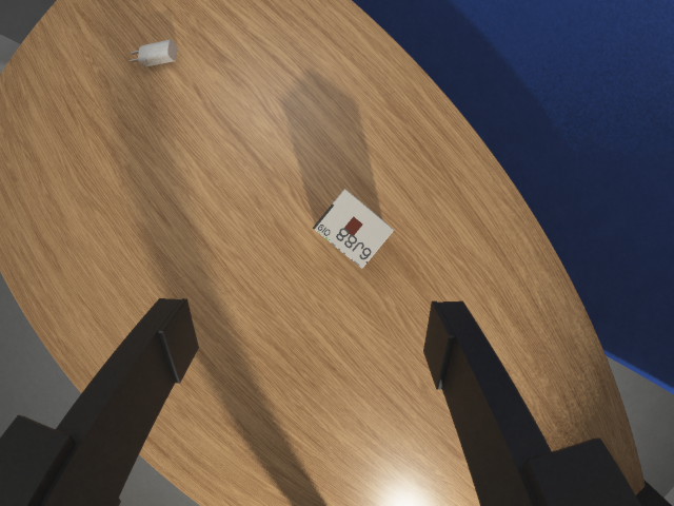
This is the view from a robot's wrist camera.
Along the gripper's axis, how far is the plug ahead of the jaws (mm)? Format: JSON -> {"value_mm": 309}
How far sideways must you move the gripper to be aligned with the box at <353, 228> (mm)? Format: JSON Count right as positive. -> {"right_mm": 27}
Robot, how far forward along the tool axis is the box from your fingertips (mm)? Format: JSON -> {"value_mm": 221}
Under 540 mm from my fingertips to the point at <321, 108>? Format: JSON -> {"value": true}
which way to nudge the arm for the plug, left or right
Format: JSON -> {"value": "left"}
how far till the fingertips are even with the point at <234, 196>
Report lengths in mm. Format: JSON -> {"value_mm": 289}
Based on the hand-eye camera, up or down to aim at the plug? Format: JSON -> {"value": "up"}
